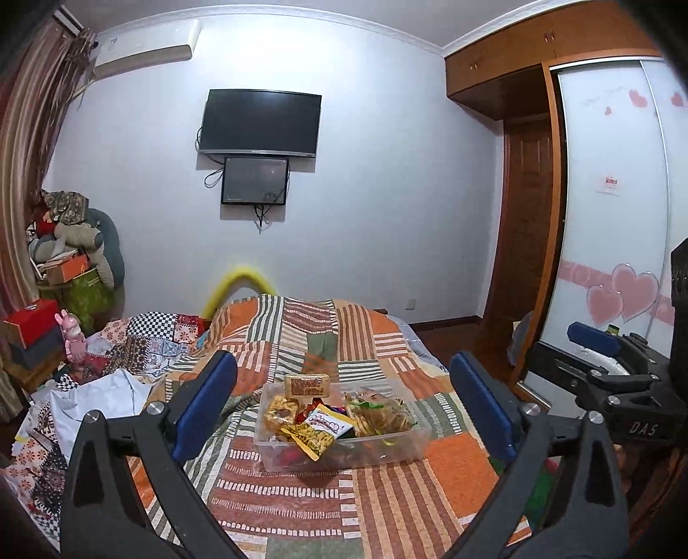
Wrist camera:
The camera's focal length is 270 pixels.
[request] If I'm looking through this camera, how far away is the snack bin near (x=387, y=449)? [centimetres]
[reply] 32.7 cm
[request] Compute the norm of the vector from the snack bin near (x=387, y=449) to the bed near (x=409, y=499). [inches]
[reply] 3.5 in
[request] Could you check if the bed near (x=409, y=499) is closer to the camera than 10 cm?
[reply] no
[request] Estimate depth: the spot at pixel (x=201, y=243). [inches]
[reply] 58.0 in
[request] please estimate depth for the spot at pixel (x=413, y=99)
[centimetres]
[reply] 164.0 cm
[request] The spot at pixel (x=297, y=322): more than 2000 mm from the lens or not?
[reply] no
